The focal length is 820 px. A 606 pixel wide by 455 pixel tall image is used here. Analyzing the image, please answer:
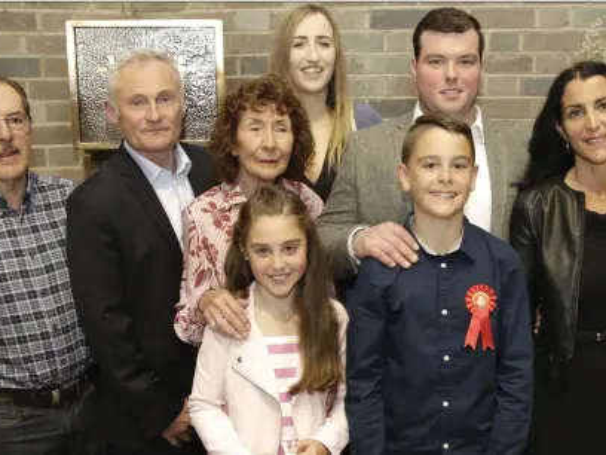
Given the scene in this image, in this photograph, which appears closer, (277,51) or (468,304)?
(468,304)

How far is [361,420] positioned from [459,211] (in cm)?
64

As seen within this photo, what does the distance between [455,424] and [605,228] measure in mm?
791

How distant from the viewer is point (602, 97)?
2.53 m

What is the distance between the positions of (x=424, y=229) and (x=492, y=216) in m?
0.43

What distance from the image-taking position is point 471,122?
9.03 feet

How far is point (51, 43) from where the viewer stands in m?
4.12

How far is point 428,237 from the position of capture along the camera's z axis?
7.61 feet

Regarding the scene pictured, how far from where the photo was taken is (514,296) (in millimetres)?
2273

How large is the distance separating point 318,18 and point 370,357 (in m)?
1.55

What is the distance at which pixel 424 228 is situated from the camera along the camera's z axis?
2327 millimetres

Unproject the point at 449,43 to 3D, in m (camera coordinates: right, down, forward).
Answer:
(0.48, -0.60, 2.67)

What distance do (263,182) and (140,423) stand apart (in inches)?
32.3

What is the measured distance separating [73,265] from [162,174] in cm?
41

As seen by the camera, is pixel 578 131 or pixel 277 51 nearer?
pixel 578 131

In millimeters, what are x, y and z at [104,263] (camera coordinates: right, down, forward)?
(-579, 106, 2442)

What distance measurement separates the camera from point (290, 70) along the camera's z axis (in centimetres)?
327

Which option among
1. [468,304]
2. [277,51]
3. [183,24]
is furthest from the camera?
[183,24]

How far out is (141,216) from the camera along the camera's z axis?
8.21 ft

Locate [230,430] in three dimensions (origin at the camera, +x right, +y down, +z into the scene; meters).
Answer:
(-0.20, 0.57, 2.33)

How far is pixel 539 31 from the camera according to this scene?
165 inches

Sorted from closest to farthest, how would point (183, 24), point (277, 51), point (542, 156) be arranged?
point (542, 156) < point (277, 51) < point (183, 24)
